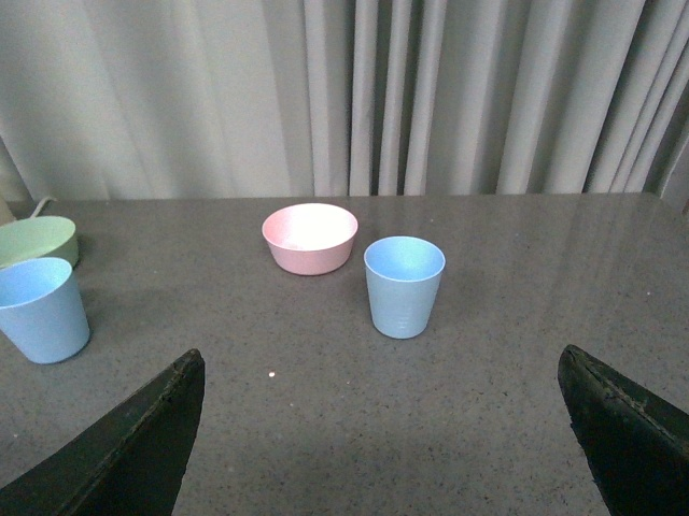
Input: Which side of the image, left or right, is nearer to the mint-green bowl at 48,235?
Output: Left.
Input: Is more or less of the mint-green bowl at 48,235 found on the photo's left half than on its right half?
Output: More.
